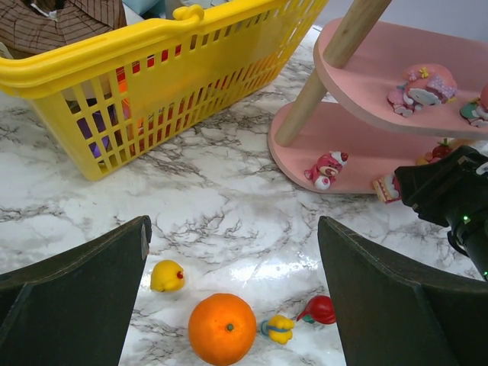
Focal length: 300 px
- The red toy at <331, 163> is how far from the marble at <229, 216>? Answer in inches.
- 6.5 in
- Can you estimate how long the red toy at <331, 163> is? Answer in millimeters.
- 62 mm
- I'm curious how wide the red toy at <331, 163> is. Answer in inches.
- 1.3 in
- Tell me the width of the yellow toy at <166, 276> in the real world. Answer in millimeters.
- 38 mm
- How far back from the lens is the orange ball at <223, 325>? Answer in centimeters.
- 30.9 cm
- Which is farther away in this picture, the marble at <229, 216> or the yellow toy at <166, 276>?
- the marble
